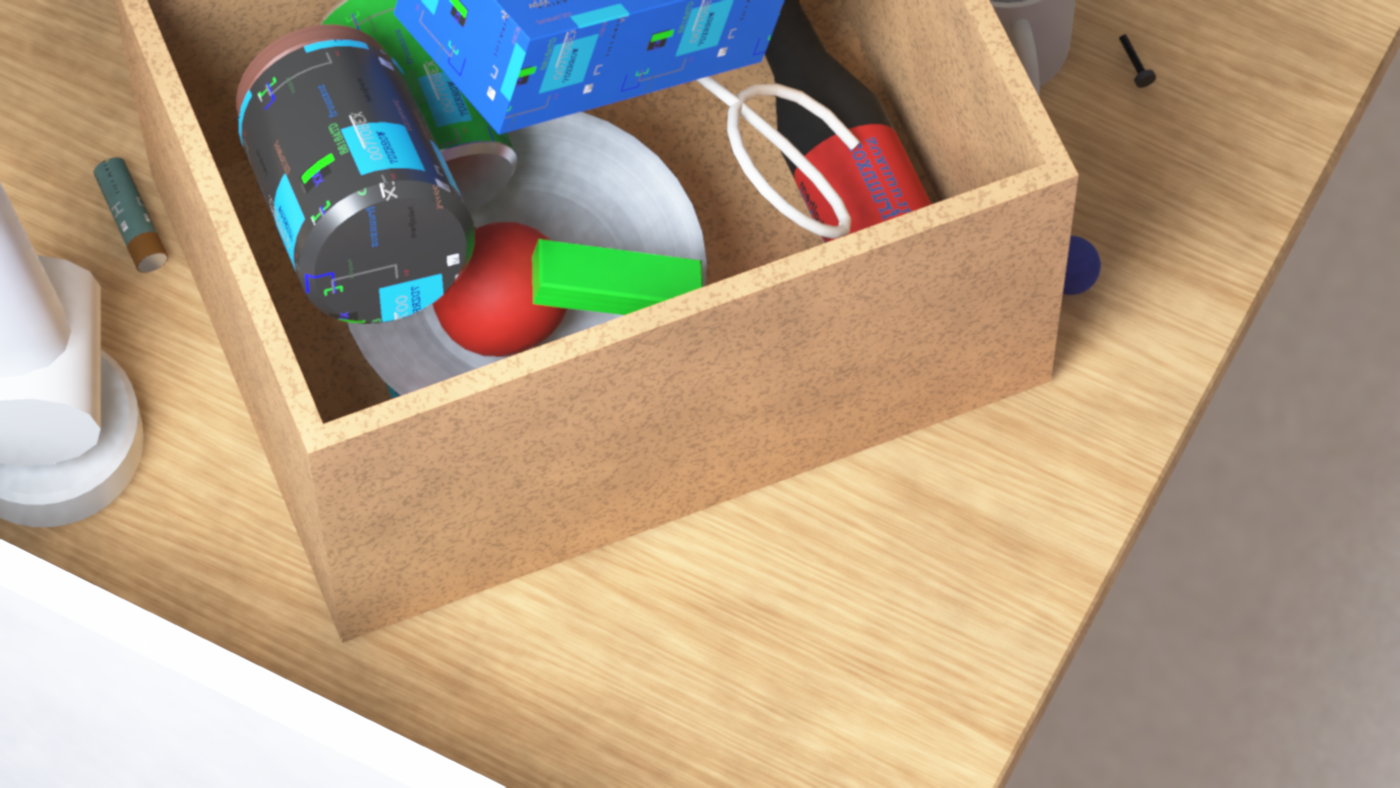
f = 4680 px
(1) Distance between the block at pixel (608, 277) and the bolt at pixel (1142, 73) please
(A) 37 cm
(B) 22 cm
(C) 13 cm
Solution: A
(2) Along the viewing direction, how far away is the block at pixel (608, 277)?
(A) 373 cm
(B) 235 cm
(C) 148 cm
(D) 93 cm
Solution: B
(3) How far off is the bolt at pixel (1142, 73) from whoever took this picture?
(A) 122 cm
(B) 255 cm
(C) 536 cm
Solution: B
(4) Looking at this photo, what's the depth of the jar at pixel (344, 159)?
(A) 156 cm
(B) 224 cm
Solution: B
